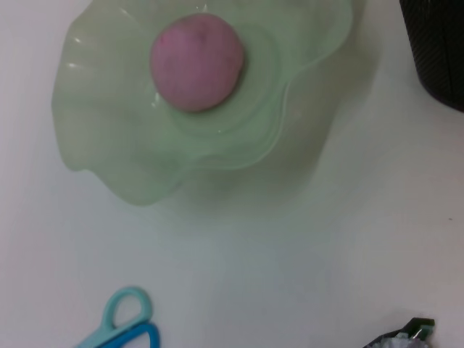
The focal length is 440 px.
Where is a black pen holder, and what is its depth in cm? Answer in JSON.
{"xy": [442, 51], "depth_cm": 19.3}
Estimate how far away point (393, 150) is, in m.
0.243
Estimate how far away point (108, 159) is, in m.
0.285
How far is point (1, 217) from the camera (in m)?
0.386
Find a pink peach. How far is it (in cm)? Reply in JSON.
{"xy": [197, 61], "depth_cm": 27.5}
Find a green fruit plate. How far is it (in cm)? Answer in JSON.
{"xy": [109, 145], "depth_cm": 29.8}
